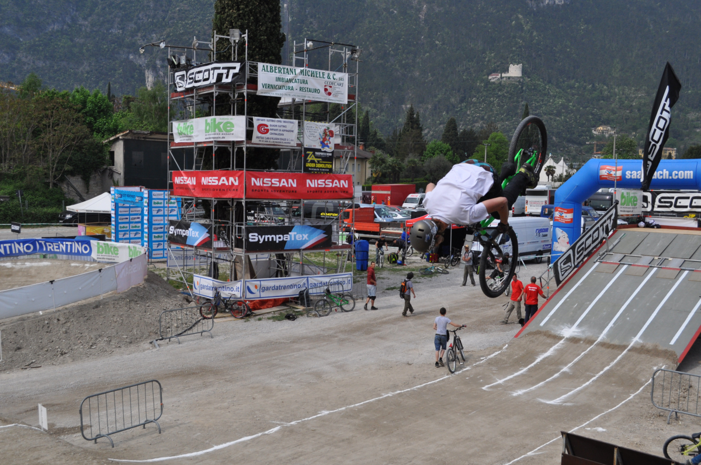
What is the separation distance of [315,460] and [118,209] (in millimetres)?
28757

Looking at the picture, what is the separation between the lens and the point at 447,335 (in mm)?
17859

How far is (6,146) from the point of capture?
60906mm

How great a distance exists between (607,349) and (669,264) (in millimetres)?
5807

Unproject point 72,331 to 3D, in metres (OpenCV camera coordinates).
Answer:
(-10.04, 3.59, 20.20)

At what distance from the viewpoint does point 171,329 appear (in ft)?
72.3

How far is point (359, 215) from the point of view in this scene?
45750mm

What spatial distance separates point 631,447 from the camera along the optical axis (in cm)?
1216

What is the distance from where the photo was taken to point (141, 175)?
62.6m

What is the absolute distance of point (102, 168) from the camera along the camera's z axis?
6506cm

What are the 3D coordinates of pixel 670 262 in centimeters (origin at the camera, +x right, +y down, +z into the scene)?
(1222, 116, 2136)

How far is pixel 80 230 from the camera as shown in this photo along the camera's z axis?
1598 inches

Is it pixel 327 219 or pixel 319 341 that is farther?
pixel 327 219

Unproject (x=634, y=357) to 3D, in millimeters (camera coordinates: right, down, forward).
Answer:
(8663, 3836, 17078)

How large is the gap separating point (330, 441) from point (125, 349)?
10786 millimetres

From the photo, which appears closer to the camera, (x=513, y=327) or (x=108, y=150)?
(x=513, y=327)

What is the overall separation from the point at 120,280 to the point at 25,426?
36.9 feet

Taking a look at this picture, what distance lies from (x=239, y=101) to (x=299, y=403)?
666 inches

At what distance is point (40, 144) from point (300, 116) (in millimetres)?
41047

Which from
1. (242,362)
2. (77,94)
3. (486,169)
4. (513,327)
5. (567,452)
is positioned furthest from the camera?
(77,94)

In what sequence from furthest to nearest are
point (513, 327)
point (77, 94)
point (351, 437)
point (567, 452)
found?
1. point (77, 94)
2. point (513, 327)
3. point (351, 437)
4. point (567, 452)

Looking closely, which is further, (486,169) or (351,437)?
(351,437)

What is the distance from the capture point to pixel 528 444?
12.3m
